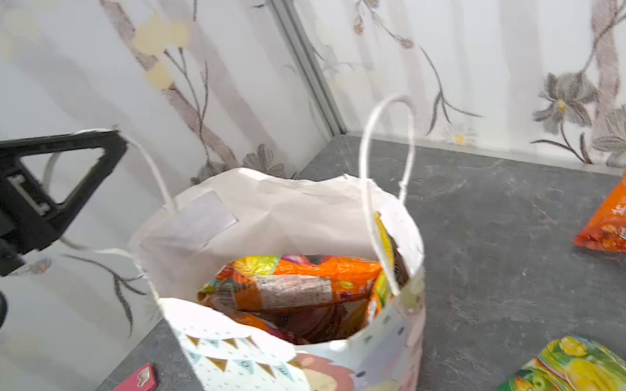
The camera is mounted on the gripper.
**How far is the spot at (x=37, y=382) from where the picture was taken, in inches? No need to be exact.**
26 inches

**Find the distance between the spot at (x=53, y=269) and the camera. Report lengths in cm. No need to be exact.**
65 centimeters

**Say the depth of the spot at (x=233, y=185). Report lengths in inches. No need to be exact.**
14 inches

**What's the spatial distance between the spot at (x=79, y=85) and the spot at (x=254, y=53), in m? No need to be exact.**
0.29 meters

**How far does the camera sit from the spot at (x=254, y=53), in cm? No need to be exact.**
80 centimeters

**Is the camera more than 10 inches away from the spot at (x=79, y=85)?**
yes

